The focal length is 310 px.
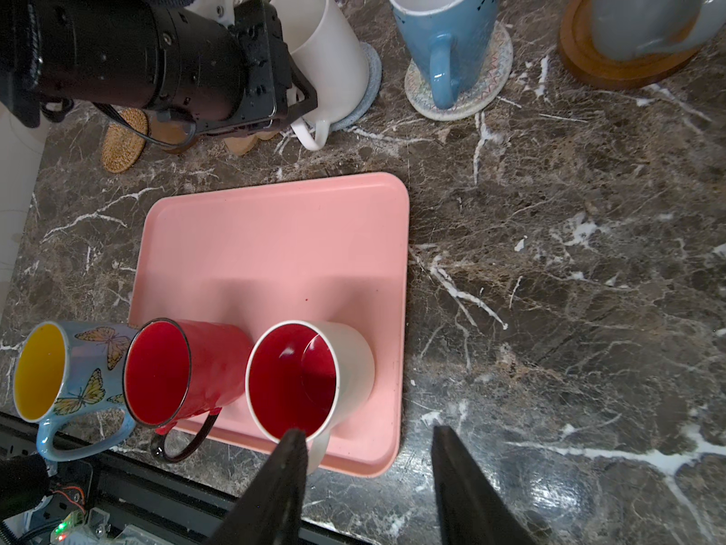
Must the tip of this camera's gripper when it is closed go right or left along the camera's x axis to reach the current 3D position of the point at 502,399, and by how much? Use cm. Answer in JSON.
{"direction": "right", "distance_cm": 11.4}

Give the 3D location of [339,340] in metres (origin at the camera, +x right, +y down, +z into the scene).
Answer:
(-0.018, 0.050, 0.242)

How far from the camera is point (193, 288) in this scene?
0.396 metres

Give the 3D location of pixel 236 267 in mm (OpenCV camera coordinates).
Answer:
(-154, -6, 375)

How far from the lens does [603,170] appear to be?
24.7 centimetres

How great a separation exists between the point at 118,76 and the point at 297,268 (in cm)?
21.4

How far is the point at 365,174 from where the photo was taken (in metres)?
0.314

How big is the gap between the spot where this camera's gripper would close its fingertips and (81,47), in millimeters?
194

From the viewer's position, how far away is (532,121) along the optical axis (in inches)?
10.80

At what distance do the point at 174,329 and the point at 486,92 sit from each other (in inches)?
14.56

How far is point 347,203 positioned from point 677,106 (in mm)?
288

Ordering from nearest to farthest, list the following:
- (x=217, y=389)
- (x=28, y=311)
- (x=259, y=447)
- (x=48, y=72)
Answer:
(x=48, y=72) < (x=217, y=389) < (x=259, y=447) < (x=28, y=311)

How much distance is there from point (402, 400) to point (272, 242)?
21.6 cm

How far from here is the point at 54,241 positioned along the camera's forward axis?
1.775ft

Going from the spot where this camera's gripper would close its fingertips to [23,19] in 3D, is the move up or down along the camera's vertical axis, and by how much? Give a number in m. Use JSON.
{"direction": "up", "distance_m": 0.143}

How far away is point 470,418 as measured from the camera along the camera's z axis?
256 mm

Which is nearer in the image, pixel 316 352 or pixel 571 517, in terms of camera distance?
pixel 571 517

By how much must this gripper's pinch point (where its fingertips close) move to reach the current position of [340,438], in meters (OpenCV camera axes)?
(-0.022, 0.098, 0.198)

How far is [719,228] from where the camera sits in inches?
8.41

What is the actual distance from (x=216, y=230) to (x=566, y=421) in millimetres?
414

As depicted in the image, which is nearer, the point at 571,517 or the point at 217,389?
the point at 571,517

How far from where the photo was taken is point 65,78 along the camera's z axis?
13.9cm

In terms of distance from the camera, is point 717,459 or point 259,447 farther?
point 259,447

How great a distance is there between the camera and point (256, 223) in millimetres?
373

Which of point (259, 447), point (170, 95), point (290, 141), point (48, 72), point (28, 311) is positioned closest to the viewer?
point (48, 72)

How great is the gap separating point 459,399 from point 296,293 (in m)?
0.191

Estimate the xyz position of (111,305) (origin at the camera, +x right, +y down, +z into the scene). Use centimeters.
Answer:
(-36.8, 4.6, 45.7)
